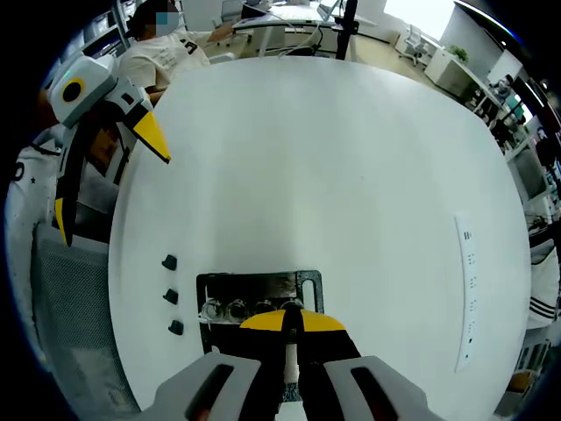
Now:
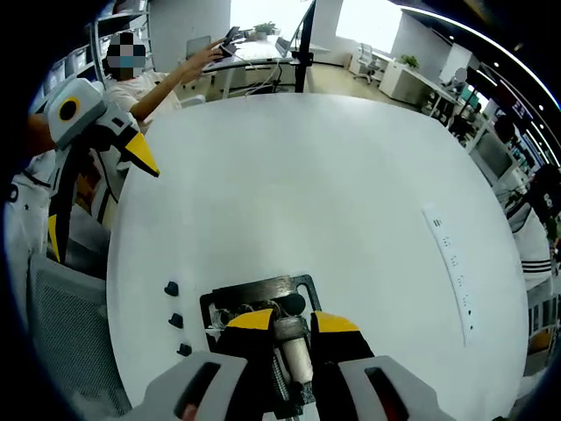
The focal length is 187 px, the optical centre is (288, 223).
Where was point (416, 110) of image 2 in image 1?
[460, 102]
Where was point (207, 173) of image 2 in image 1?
[223, 137]
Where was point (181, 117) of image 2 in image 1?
[207, 75]
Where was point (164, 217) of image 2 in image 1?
[171, 184]
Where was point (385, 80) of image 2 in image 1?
[431, 65]
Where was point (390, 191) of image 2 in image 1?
[426, 188]
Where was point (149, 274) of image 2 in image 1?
[150, 245]
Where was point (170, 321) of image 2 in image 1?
[165, 296]
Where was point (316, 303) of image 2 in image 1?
[319, 302]
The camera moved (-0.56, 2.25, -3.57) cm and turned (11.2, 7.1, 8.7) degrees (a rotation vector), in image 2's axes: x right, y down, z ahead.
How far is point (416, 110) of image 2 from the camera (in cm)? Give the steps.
In image 1: (460, 102)
Lens distortion: too large to triangulate
Depth by eye ≈ 254.5 cm
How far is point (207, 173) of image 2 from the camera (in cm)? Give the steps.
In image 1: (223, 137)
Lens distortion: too large to triangulate
Depth by eye ≈ 29.0 cm
